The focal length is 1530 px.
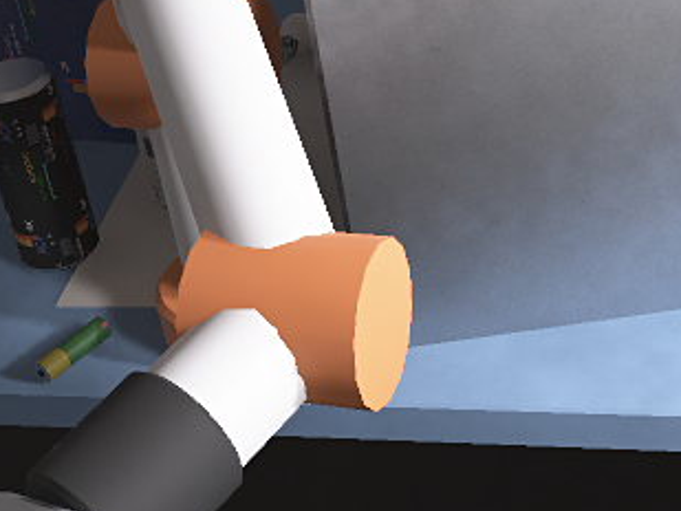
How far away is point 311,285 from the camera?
0.629 m

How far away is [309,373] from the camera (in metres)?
0.632

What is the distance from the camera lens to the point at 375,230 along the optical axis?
827 millimetres

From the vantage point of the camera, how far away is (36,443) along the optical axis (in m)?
2.251

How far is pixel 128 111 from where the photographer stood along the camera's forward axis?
31.46 inches

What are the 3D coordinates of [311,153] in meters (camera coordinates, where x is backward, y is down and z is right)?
(-1.059, -0.071, -0.020)

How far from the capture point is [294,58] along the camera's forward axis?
1.176 meters

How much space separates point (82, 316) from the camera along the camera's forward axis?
3.103 ft

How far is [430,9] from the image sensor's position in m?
0.752

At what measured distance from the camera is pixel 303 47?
1.163 meters
